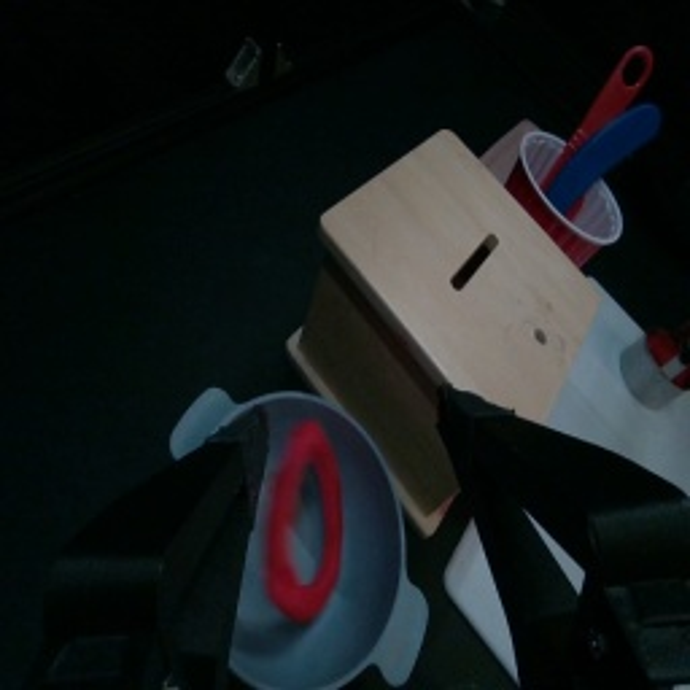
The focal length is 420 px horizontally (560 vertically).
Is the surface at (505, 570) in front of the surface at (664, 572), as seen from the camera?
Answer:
no
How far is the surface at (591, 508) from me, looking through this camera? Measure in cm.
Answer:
Roughly 7.4 centimeters from the viewpoint.
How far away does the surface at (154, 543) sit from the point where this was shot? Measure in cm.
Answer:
It's about 7.5 centimeters away.
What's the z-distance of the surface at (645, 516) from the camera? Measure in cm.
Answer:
Roughly 7.3 centimeters.
